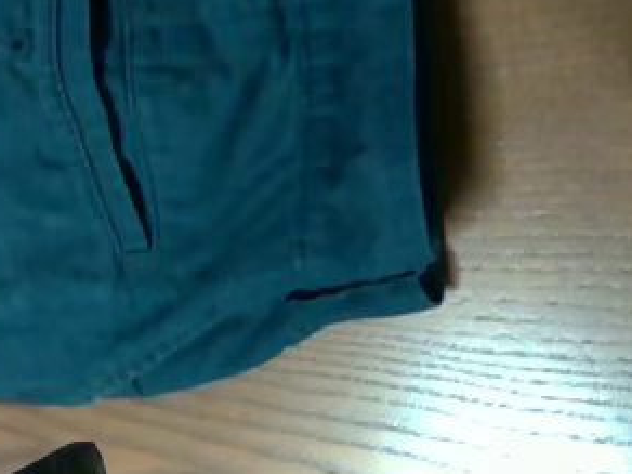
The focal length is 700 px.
The point at column 527, row 373 is how far from the camera?
A. 21.3cm
B. 45.5cm
C. 4.7cm
D. 10.0cm
Answer: A
Find the real distance, not the image one, between the point at column 527, row 373 and the point at column 185, row 29.
A. 27.2cm
B. 15.0cm
C. 49.4cm
Answer: B
what is distance between the point at column 327, row 286 and the point at column 180, row 98
A. 7.4cm
B. 4.6cm
Answer: A
From the camera, how far is the point at column 427, row 407?
A. 23.2cm
B. 9.0cm
C. 14.4cm
Answer: A
Depth of the point at column 180, row 98 from the viewer?
A. 14.2cm
B. 36.0cm
C. 22.6cm
D. 8.9cm
Answer: C
Guess how far the point at column 327, row 286 is from the lens.
A. 9.7cm
B. 44.9cm
C. 20.9cm
Answer: C
